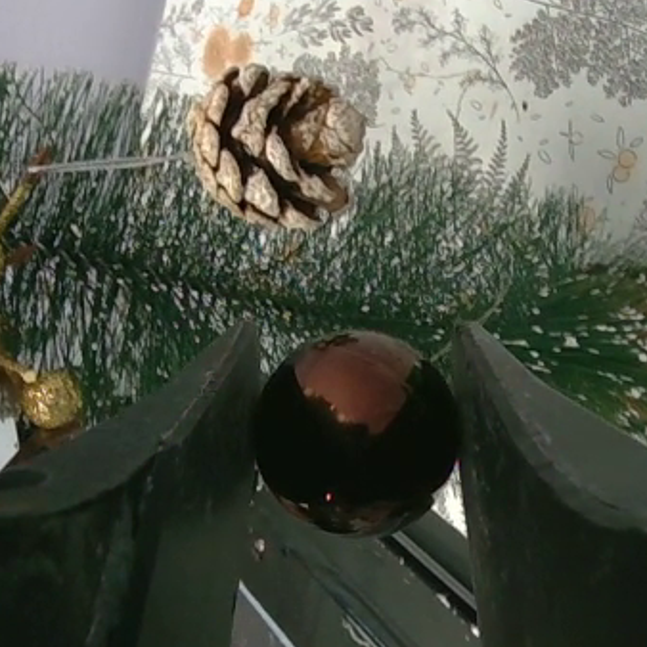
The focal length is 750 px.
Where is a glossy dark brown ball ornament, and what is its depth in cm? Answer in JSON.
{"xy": [356, 425], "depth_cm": 12.6}
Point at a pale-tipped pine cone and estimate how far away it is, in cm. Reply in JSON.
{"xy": [274, 138], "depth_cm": 16.3}
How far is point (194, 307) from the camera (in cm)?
22.5
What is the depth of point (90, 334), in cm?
21.1
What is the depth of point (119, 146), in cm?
19.6
